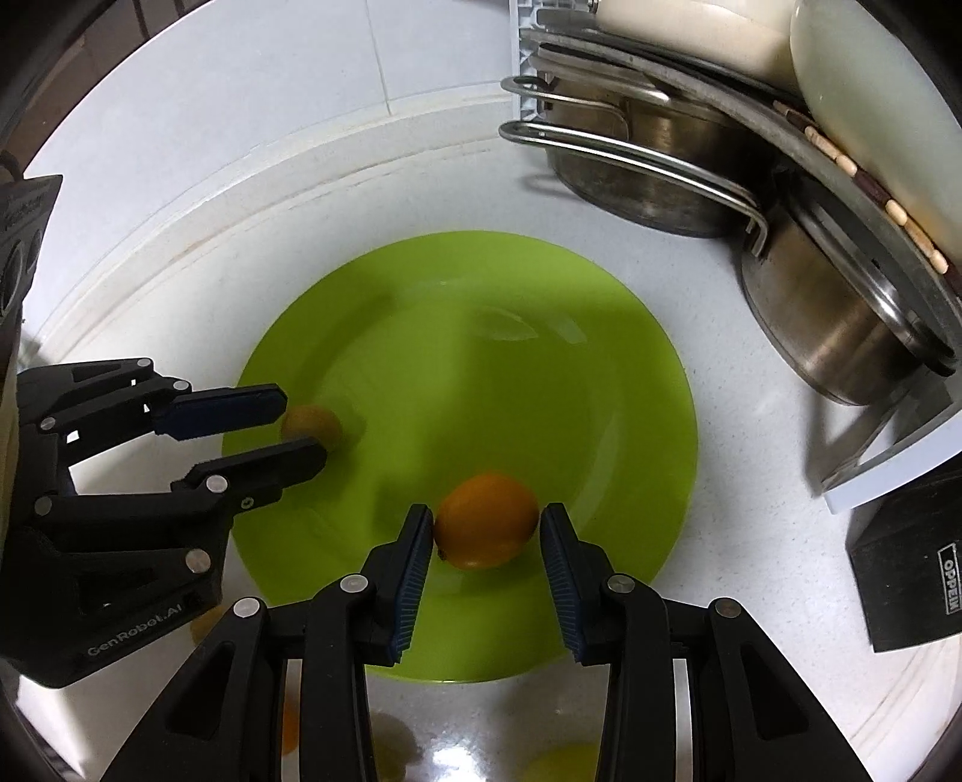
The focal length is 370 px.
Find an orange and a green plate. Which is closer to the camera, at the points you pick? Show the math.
Orange: at (486, 530), depth ≈ 11.4 cm
Green plate: at (632, 373), depth ≈ 15.9 cm
Compare the depths: 11.4 < 15.9
Closer to the camera: orange
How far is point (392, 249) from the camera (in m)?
0.199
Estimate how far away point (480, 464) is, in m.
0.156
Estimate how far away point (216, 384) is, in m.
0.193
